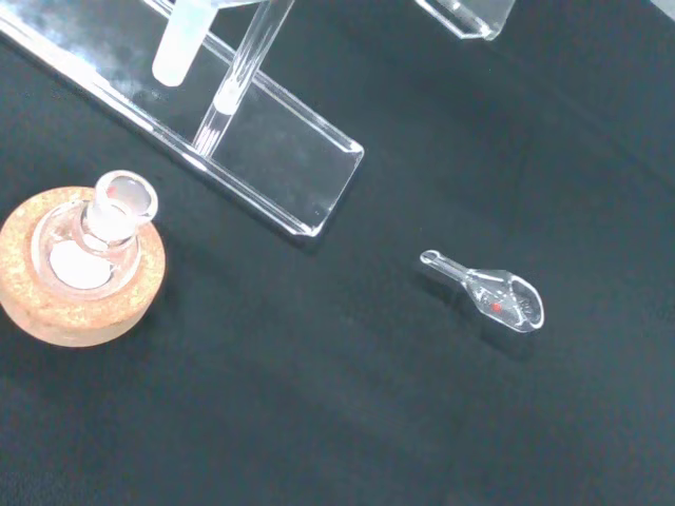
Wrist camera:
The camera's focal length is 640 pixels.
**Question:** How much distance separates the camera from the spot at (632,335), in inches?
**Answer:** 22 in.

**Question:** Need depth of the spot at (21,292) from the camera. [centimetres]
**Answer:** Maybe 30 cm.

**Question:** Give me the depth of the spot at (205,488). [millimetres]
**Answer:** The spot at (205,488) sits about 334 mm away.

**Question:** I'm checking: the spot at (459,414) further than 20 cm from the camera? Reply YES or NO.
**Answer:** YES

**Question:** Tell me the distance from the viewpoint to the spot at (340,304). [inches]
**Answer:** Roughly 17 in.

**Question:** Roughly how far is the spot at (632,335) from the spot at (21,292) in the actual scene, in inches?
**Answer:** Around 19 in, point to point.

